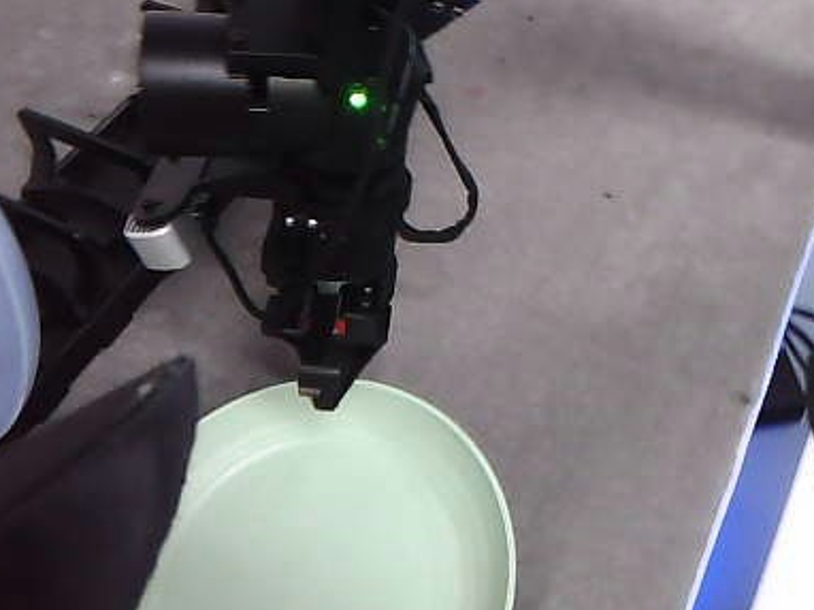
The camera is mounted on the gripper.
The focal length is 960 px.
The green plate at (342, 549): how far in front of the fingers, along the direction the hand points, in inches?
That'd be 11.0 in.
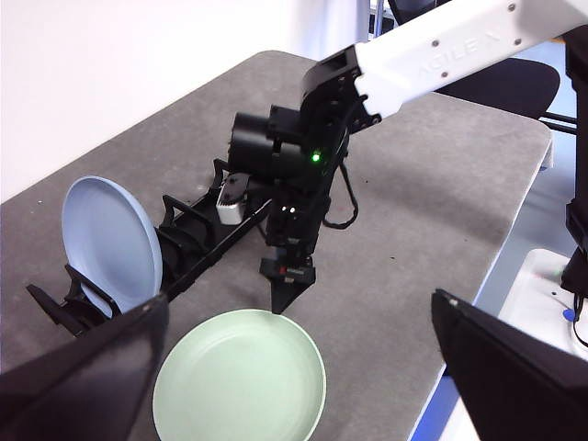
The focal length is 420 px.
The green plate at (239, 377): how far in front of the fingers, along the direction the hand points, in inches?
That'd be 11.9 in.
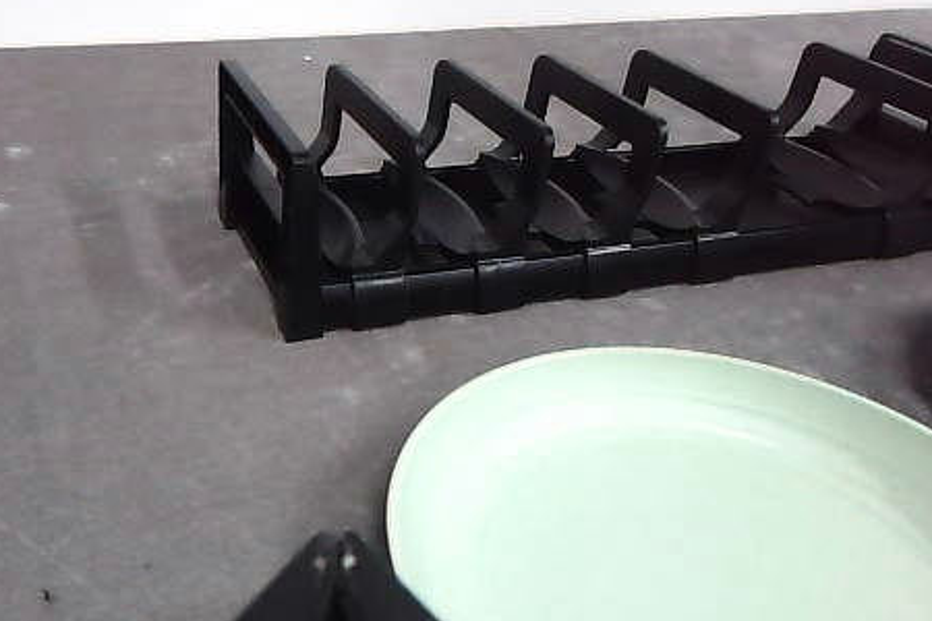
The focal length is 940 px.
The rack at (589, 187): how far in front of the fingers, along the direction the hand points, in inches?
That'd be 14.7 in.
